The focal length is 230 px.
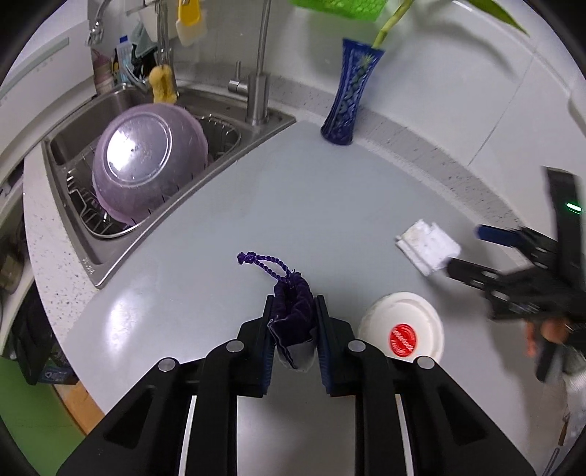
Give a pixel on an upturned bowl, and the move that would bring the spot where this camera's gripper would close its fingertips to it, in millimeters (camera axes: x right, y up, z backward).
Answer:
(146,160), offset (-191, 147, -97)

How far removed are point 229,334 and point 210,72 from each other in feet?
1.904

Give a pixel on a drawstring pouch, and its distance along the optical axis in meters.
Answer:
(290, 322), 0.102 meters

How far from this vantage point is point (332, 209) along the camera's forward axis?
0.863 feet

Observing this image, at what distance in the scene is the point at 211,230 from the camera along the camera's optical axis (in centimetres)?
22.4

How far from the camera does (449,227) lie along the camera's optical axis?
286 millimetres

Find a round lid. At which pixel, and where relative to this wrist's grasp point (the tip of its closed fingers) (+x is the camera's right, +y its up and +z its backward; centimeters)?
(401, 335), offset (10.2, -4.9, -5.7)

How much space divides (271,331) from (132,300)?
0.541 feet

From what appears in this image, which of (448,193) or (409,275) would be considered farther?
(448,193)

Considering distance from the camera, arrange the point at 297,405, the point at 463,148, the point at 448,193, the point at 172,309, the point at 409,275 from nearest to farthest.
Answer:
1. the point at 297,405
2. the point at 172,309
3. the point at 409,275
4. the point at 463,148
5. the point at 448,193

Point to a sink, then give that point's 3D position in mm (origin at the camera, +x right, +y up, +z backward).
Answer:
(109, 234), at (-233, 17, -212)

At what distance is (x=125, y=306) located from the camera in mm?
167

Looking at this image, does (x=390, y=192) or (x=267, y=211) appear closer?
(x=267, y=211)

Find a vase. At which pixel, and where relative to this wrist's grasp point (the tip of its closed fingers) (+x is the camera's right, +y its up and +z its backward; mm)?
(346, 98), offset (75, 252, -139)

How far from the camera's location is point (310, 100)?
1.180ft

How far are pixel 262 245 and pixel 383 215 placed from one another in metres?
0.158

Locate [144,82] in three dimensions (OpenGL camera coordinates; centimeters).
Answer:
(-31.0, 33.9, -28.8)

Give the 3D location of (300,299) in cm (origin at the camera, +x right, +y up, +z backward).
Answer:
(0.3, -2.7, -11.8)

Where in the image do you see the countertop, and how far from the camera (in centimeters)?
[205,227], 22.5 centimeters

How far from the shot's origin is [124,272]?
0.184m

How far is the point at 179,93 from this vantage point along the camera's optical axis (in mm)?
404

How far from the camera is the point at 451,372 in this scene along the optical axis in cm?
17.7

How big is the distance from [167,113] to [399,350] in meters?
0.402
